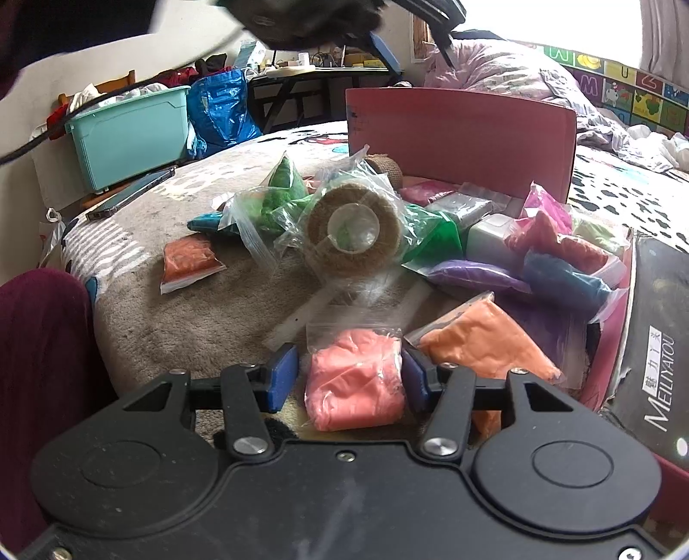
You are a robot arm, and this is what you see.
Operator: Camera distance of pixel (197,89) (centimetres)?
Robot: 100.3 centimetres from the camera.
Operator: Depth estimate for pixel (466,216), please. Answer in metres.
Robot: 0.208 metres from the camera.
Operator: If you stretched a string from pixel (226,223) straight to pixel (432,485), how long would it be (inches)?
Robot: Just about 8.8 inches.
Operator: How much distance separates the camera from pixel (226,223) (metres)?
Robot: Its depth is about 0.229 metres.
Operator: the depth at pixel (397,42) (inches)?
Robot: Estimated at 62.9 inches.
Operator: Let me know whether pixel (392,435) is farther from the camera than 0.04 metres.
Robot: yes
